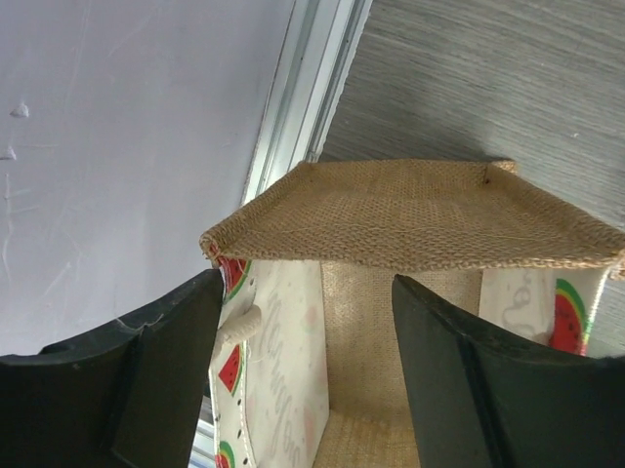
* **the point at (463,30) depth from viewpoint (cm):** 22.5
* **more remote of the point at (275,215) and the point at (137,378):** point at (275,215)
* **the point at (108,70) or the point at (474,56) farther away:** point at (474,56)
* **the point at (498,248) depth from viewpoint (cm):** 12.1
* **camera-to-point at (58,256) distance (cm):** 15.8
